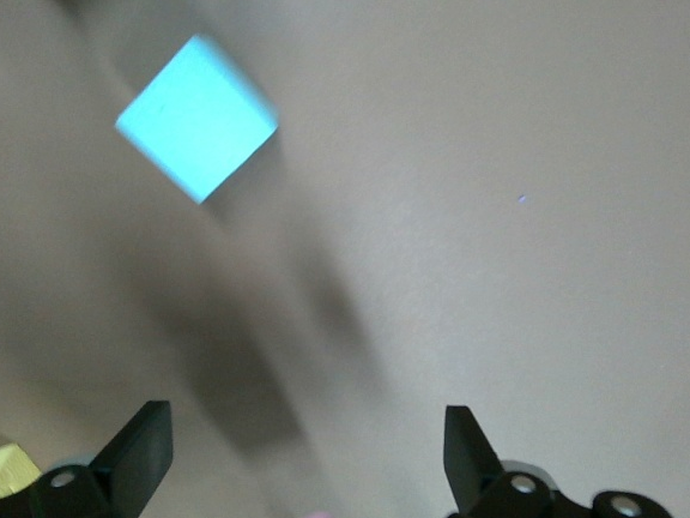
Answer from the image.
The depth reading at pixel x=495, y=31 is 11.5 in.
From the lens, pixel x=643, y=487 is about 19.8 in away.
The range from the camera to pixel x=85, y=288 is 13.1 in.
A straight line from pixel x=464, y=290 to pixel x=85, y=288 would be 11.2 in long.
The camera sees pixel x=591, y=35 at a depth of 11.8 in.
